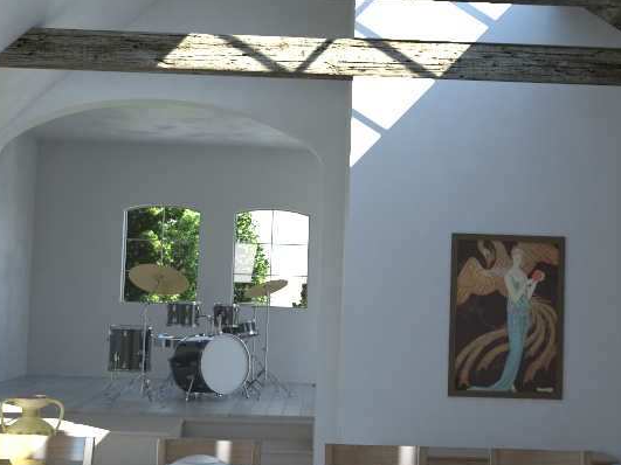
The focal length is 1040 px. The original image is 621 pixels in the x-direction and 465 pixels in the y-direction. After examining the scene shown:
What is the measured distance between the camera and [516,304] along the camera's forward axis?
6.65 meters

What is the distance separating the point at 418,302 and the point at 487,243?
586 mm

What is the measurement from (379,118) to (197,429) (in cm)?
405

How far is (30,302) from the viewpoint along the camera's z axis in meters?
13.1

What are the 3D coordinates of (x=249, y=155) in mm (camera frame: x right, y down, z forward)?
(-768, -972, 13176)

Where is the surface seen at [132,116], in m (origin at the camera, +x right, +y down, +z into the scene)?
(-1.87, -1.23, 10.99)

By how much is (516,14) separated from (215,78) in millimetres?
2450

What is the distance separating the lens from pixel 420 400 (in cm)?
662

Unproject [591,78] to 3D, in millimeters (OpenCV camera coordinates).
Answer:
(1843, -1010, 6742)

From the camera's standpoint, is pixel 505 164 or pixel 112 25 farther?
pixel 112 25

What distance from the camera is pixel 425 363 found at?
6633mm

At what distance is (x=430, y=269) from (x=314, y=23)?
2.43 metres

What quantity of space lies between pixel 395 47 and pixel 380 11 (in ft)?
0.84

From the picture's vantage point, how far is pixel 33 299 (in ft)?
43.0

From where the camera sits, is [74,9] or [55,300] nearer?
[74,9]

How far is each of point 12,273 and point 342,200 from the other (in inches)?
228

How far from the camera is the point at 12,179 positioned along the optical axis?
12166mm

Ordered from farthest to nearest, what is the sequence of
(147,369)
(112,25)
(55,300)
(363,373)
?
(55,300) > (147,369) > (112,25) > (363,373)

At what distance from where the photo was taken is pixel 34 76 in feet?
24.8

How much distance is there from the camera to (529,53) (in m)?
6.76

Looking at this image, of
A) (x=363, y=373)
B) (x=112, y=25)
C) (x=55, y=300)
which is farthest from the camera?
(x=55, y=300)

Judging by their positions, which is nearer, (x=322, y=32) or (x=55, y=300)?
(x=322, y=32)

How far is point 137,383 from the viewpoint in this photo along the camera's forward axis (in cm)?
1228
